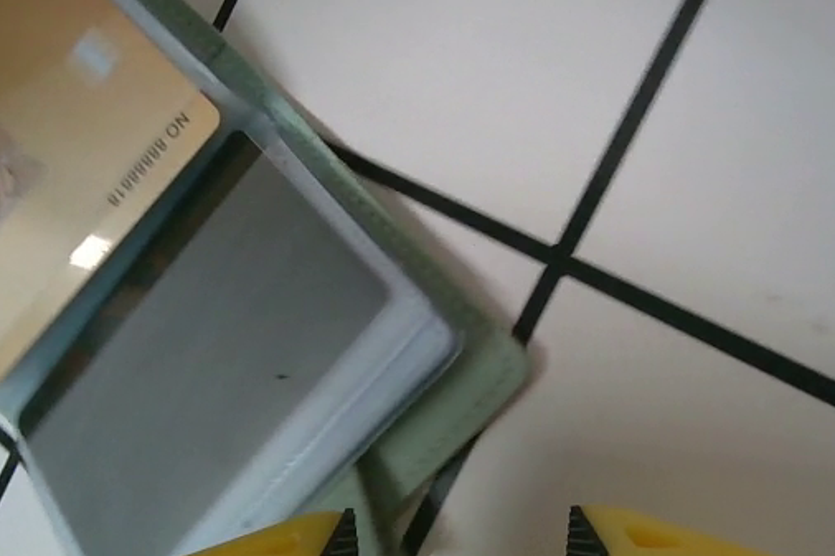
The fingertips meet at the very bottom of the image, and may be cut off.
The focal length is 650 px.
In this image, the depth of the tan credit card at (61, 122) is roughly five inches.
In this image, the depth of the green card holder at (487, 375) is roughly five inches.
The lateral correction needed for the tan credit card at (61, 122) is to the left.
